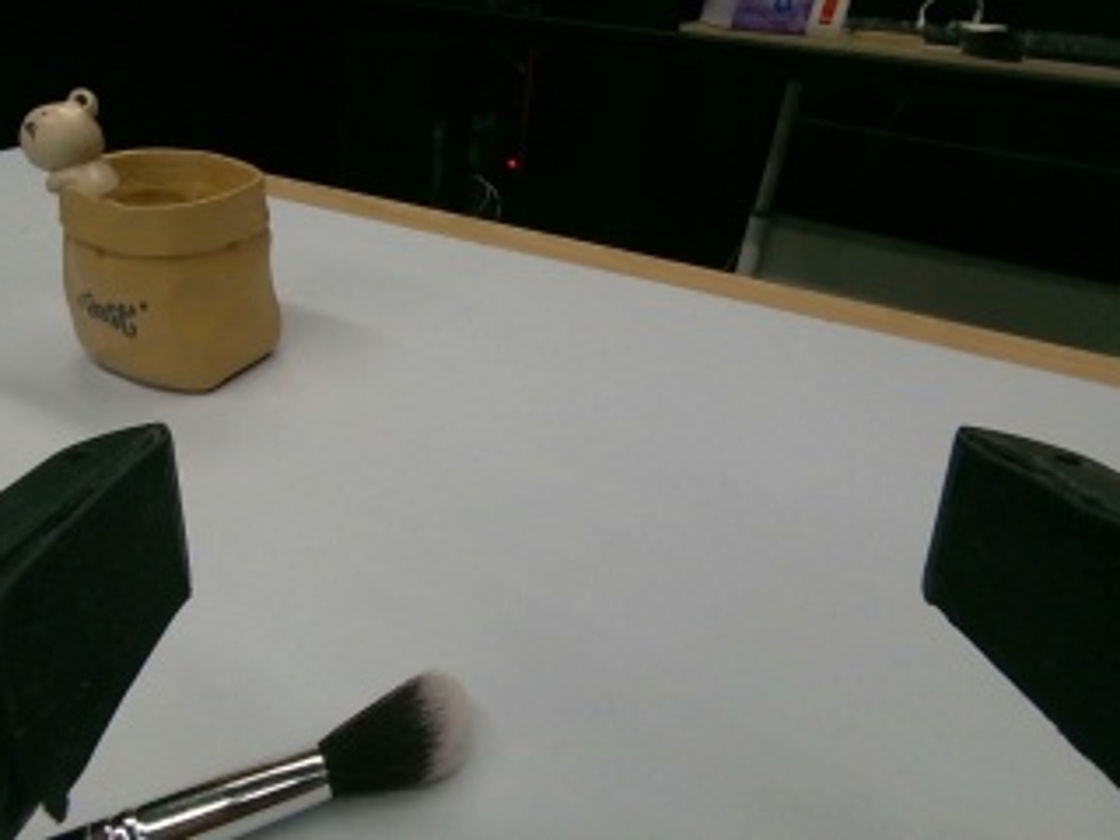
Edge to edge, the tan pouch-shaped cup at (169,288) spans 7.8 centimetres.
